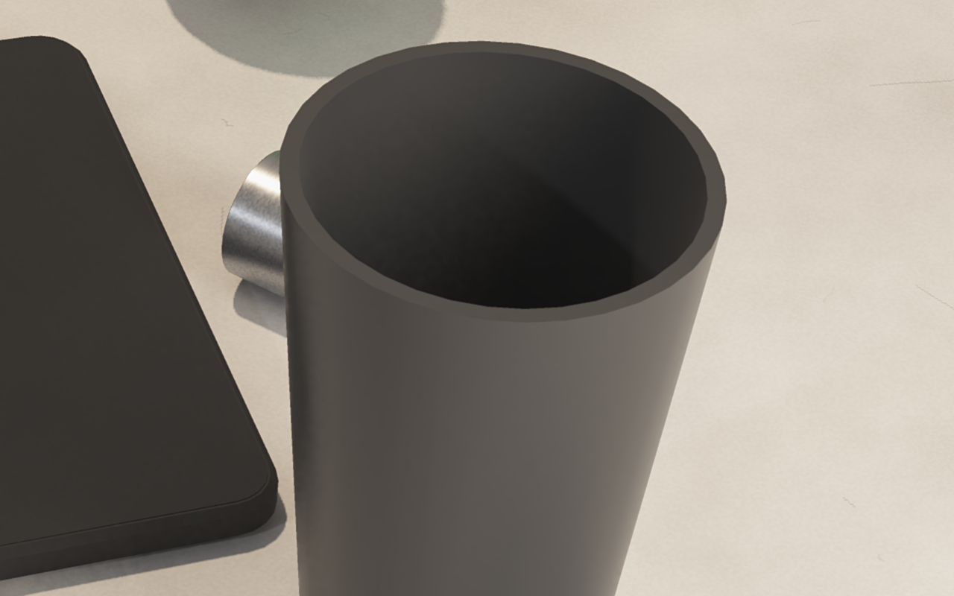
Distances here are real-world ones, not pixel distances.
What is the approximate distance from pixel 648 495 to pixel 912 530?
49 millimetres

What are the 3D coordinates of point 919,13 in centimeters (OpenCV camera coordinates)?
(9.7, -6.2, 80.6)

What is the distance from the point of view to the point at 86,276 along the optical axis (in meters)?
0.702

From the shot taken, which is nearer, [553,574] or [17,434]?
[553,574]

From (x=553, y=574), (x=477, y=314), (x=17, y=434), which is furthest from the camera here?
(x=17, y=434)

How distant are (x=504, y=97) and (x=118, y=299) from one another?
0.130 meters

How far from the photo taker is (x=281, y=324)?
27.90 inches

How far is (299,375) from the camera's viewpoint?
576 millimetres

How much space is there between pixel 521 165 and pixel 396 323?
0.064 metres

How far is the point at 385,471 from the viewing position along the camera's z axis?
569 mm

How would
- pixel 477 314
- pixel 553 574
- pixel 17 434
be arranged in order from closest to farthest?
pixel 477 314
pixel 553 574
pixel 17 434

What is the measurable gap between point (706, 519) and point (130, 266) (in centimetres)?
12.1

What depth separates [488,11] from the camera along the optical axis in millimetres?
792

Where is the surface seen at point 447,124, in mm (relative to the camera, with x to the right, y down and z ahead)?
(-5, -28, 596)

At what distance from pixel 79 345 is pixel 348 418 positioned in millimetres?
132

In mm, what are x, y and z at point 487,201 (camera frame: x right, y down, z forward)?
(2, -16, 606)

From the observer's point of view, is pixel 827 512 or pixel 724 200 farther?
pixel 827 512

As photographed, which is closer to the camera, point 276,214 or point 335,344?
point 335,344

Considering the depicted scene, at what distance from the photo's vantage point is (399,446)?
1.847 feet

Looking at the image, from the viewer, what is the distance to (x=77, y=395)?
676 mm

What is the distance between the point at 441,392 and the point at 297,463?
5.0 centimetres

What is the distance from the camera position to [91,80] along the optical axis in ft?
2.456

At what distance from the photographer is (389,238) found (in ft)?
1.982
